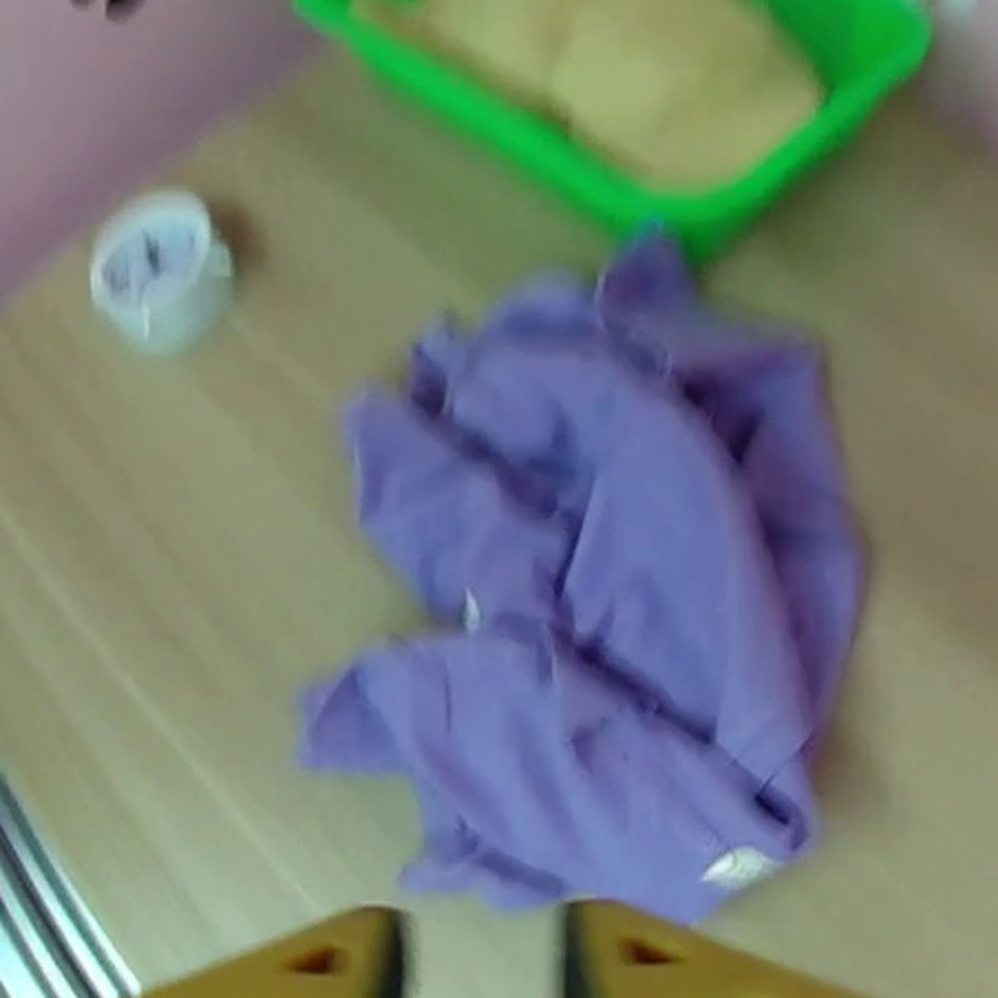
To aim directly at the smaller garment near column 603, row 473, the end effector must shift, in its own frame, down.
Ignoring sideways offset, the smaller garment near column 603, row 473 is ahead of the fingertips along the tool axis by 29.8 cm.
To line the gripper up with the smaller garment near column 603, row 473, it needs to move 5.4 cm right.
